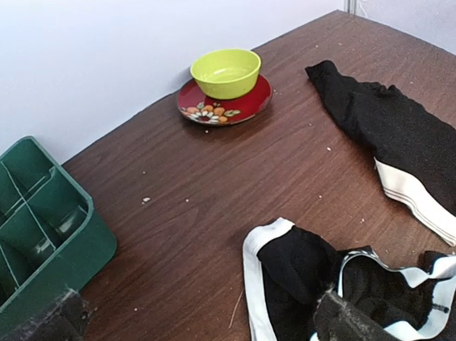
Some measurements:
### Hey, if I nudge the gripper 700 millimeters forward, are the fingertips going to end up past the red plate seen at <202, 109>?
yes

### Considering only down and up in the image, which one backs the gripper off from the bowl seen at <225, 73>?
down

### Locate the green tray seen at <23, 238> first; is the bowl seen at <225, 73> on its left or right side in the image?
right

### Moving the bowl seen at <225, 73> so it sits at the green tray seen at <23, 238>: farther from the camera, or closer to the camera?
closer

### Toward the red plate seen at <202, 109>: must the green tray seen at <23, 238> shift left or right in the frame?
right

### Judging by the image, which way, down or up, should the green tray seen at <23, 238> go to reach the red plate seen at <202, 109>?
up

